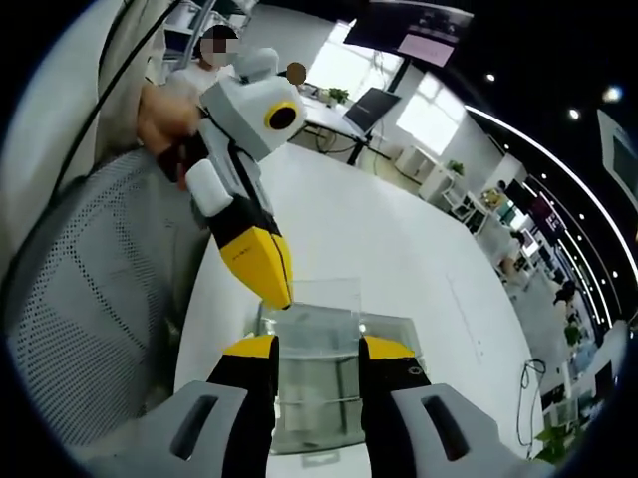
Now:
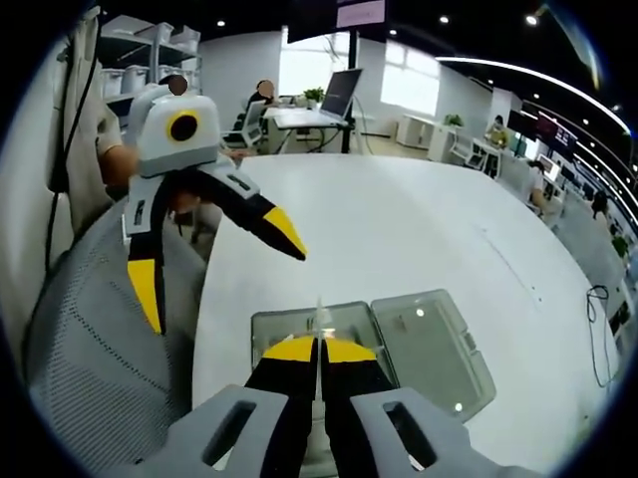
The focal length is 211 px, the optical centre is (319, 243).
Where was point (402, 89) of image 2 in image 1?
[421, 120]
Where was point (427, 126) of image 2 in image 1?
[428, 163]
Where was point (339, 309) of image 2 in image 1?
[327, 311]
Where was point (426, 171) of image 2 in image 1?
[417, 209]
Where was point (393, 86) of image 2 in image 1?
[414, 114]
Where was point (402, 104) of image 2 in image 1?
[414, 134]
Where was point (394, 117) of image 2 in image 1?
[402, 143]
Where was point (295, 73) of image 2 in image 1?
[329, 66]
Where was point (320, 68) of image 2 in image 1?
[354, 71]
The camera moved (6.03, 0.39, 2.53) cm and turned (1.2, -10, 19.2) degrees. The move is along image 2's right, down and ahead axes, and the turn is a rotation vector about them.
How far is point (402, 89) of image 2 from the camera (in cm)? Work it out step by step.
Match in image 1: (421, 120)
Lens distortion: too large to triangulate
Depth ≈ 357.7 cm
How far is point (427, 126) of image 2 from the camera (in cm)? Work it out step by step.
Match in image 1: (428, 163)
Lens distortion: too large to triangulate
Depth ≈ 360.4 cm
